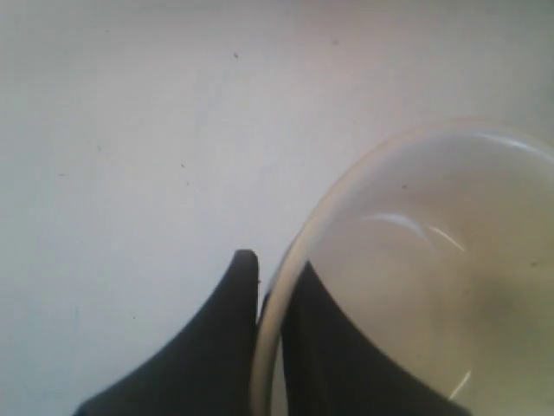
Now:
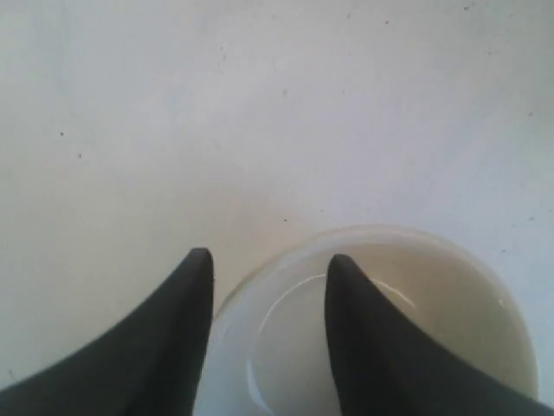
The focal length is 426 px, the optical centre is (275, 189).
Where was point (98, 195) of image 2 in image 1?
[201, 217]
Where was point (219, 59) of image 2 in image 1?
[322, 155]
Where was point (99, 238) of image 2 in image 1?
[189, 247]
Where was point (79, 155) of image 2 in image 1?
[199, 184]
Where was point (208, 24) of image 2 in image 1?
[325, 128]
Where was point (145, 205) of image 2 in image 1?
[230, 237]
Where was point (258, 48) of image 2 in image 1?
[352, 158]
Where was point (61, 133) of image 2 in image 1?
[194, 165]
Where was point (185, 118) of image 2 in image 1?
[282, 187]
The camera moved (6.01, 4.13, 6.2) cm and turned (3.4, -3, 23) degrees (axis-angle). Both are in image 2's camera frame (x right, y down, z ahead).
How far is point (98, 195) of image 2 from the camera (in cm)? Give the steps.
In image 1: (201, 217)
Lens distortion: small
Without the rotation = (201, 217) rotated by (-3.4, 3, -23) degrees = (245, 264)
Parallax in x = 245 - 98 = 147 px
Pixels from centre = 245 - 275 = -30 px
Depth = (focal length · move right - pixels from centre · move ahead) / parallax = (426 · 6.01 - (-30) · 6.2) / 147 = (2560.26 - (-186)) / 147 = 2746.26 / 147 = 18.7 cm
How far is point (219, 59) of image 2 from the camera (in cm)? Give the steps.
In image 1: (322, 155)
Lens distortion: small
Without the rotation = (322, 155) rotated by (-3.4, 3, -23) degrees = (332, 159)
Parallax in x = 332 - 219 = 113 px
Pixels from centre = 332 - 275 = 57 px
Depth = (focal length · move right - pixels from centre · move ahead) / parallax = (426 · 6.01 - 57 · 6.2) / 113 = (2560.26 - 353.4) / 113 = 2206.86 / 113 = 19.5 cm
